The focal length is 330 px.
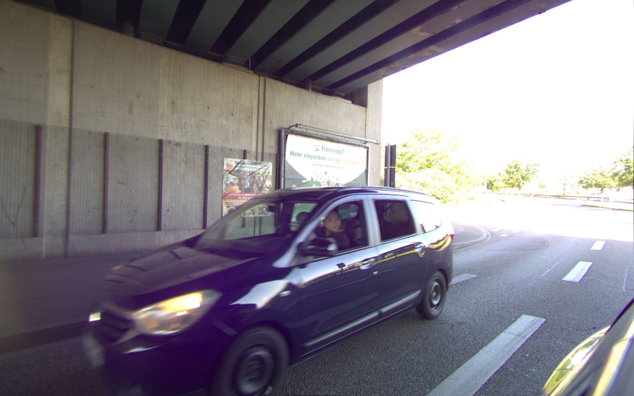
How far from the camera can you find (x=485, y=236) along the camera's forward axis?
13338mm

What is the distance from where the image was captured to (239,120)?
8657 millimetres

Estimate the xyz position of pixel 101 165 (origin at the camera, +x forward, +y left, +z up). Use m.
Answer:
(6.66, 4.30, 0.55)

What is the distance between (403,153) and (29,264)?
69046 mm

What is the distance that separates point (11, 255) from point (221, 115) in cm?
493

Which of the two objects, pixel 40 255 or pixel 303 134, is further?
pixel 303 134

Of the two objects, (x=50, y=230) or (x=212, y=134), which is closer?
(x=50, y=230)

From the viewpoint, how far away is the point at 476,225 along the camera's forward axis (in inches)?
717

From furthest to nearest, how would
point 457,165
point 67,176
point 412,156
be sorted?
point 412,156 → point 457,165 → point 67,176

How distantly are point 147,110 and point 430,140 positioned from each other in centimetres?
5830

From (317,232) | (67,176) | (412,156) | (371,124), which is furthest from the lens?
(412,156)

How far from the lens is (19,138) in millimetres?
5865

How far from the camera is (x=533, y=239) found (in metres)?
12.6

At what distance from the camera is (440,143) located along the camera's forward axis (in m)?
56.7

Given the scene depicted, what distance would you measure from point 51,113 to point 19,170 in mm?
1153

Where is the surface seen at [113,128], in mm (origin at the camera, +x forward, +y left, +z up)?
(6791, 4135, 1311)

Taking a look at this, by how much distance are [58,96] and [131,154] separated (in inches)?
61.9

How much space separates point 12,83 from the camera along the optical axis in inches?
228

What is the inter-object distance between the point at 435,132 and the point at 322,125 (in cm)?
5460

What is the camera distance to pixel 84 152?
21.2 ft

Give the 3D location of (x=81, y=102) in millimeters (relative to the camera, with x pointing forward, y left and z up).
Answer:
(6458, 4564, 1732)

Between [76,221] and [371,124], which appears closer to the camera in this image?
[76,221]

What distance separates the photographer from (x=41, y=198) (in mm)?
6057
